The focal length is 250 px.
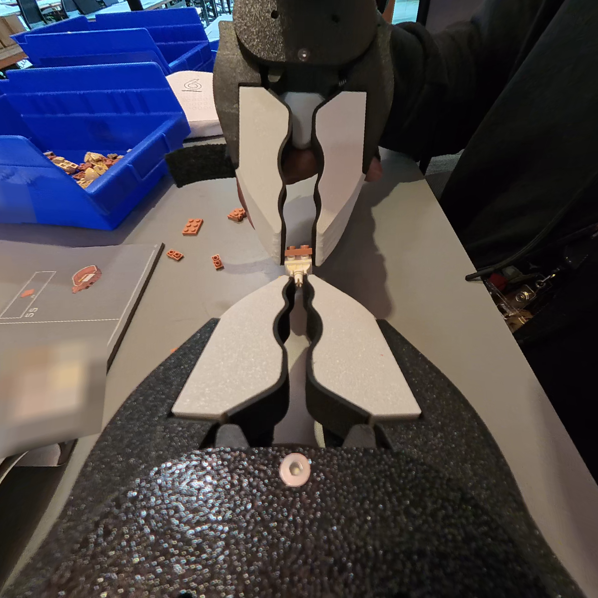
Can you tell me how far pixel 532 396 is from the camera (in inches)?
6.12

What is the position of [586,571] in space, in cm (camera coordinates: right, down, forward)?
(12.9, 12.3, 11.3)

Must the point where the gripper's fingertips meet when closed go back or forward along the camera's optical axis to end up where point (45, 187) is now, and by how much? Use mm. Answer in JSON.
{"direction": "forward", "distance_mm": 97}

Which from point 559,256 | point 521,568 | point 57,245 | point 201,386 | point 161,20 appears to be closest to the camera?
point 521,568

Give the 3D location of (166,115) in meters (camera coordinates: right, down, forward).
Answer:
(-0.184, -0.255, 0.348)

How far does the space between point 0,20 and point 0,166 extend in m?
2.875

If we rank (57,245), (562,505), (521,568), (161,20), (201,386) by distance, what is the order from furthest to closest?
(161,20)
(57,245)
(562,505)
(201,386)
(521,568)

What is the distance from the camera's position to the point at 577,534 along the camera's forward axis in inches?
4.71

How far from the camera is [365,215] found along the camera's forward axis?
10.63 inches

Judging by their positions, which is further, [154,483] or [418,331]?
[418,331]

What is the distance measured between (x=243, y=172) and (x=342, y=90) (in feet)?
0.237

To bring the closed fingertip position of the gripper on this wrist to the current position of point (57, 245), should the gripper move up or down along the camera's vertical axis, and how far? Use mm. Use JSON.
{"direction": "up", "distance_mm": 49}

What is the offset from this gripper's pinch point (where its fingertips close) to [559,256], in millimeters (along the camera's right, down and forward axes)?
(187, -19, 36)

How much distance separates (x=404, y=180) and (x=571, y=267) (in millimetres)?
186

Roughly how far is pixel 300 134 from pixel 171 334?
0.174 meters

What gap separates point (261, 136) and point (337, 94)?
46 millimetres

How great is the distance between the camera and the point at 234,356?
0.079m

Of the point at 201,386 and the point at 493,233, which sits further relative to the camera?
the point at 493,233

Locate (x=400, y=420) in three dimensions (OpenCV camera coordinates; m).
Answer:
(0.025, 0.030, 0.062)

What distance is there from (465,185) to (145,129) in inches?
17.05

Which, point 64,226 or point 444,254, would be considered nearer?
point 444,254

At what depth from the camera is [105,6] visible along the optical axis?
137.97 inches

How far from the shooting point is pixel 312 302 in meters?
0.103

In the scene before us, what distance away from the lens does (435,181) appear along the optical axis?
13.70 inches

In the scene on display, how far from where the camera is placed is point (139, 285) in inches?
9.06

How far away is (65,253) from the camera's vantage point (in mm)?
269

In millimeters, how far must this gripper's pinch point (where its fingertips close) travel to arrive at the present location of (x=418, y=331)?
106
